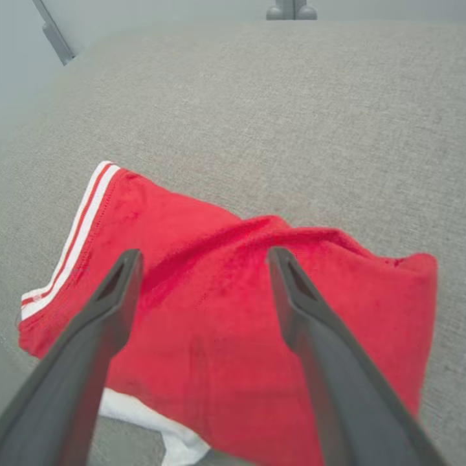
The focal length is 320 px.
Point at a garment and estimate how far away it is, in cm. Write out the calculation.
Location: (206, 364)
Endpoints: (196, 434), (259, 217)
Apparent size = √((259 - 196)² + (434 - 217)²) = 226 px
True size ≈ 10.8 cm
Depth = focal length · true size / apparent size = 320 · 10.8 / 226 = 15.3 cm
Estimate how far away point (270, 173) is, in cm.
22.7
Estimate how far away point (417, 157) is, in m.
0.194
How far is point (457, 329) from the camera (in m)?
0.143
